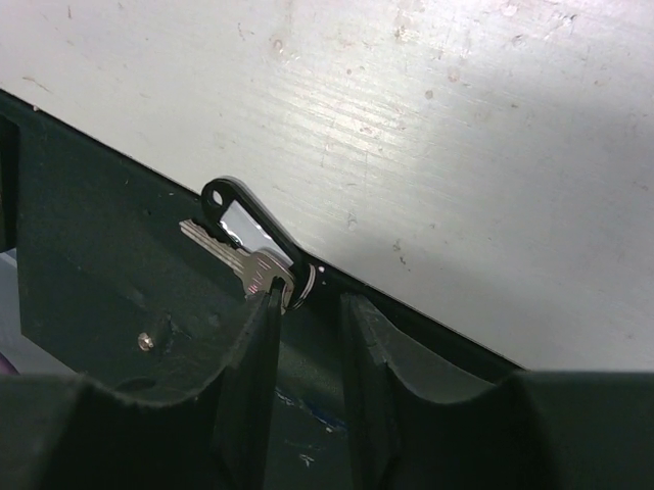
Q: What's the camera's distance to the point at (316, 192)?
(A) 64mm
(B) 141mm
A: B
Q: What's the distance between the point at (653, 306) and the point at (137, 165)?
(A) 173mm
(B) 93mm
(C) 321mm
(D) 50mm
A: A
Q: How big is the depth gap between the point at (137, 165) and the point at (653, 306)?
(A) 212mm
(B) 54mm
(C) 28mm
(D) 107mm
A: B
Q: How far into the scene is the point at (413, 215), counting from the camera?
(A) 458mm
(B) 857mm
(C) 245mm
(D) 131mm
A: D
